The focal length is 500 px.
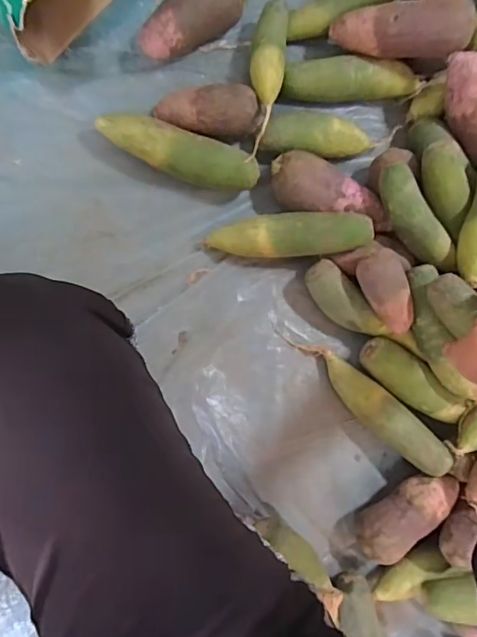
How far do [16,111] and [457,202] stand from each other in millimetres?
595

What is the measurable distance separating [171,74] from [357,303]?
416 mm

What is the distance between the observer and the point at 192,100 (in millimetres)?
667

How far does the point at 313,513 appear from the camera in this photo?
0.699m

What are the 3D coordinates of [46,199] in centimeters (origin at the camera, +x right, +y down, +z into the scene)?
(-25.8, -15.8, 66.9)

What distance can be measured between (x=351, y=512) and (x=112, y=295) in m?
0.462

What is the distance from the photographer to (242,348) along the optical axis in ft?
2.278

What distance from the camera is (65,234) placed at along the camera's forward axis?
2.213 ft

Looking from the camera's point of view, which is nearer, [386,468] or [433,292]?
[433,292]

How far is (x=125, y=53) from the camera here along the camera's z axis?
0.706 metres

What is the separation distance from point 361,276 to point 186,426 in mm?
314

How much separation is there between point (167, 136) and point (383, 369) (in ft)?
1.383

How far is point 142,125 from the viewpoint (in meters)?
0.652

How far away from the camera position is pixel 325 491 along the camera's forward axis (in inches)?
27.79

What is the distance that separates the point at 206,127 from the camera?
67.6 cm

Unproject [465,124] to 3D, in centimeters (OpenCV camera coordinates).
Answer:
(31.0, -26.4, 69.8)

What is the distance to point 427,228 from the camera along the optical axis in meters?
0.659

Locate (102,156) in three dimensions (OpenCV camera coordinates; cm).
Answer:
(-18.6, -22.1, 68.7)

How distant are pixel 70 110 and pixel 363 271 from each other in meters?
0.449
